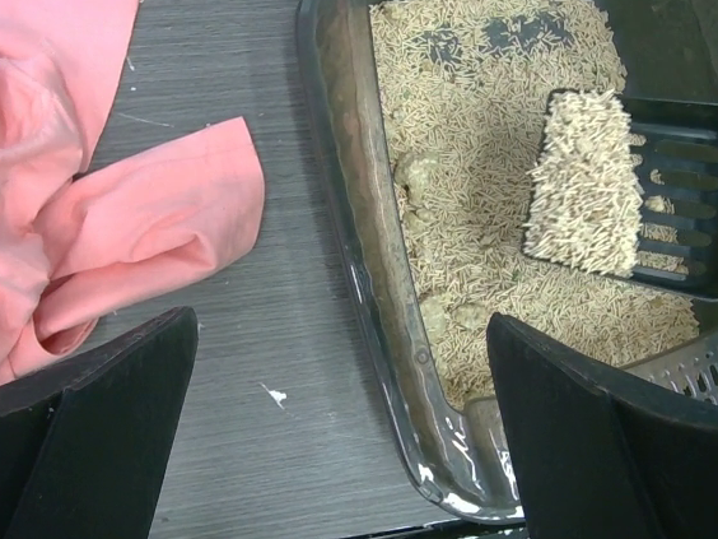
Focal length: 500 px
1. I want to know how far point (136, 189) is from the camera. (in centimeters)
I'd say 30.4 cm.
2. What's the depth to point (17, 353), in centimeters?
It's 27.7 cm away.
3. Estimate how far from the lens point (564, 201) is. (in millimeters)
The depth is 261 mm.
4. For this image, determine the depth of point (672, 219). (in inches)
Looks like 10.2 in.
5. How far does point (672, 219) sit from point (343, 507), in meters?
That's roughly 0.264 m.
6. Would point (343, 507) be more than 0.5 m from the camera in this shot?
No
